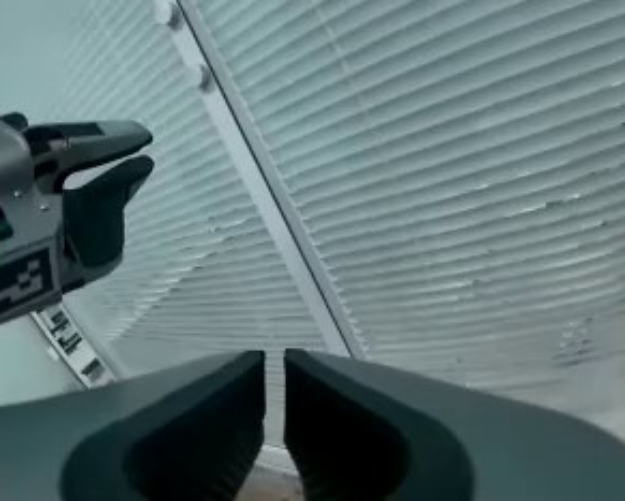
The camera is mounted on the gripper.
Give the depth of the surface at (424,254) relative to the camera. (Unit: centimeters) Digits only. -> 46.0
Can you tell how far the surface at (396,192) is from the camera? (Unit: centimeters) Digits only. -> 42.4
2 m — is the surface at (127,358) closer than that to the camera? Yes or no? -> yes
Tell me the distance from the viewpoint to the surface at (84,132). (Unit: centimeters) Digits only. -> 20.1
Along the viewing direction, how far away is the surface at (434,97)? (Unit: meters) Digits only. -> 0.344
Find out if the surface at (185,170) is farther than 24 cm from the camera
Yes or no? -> yes
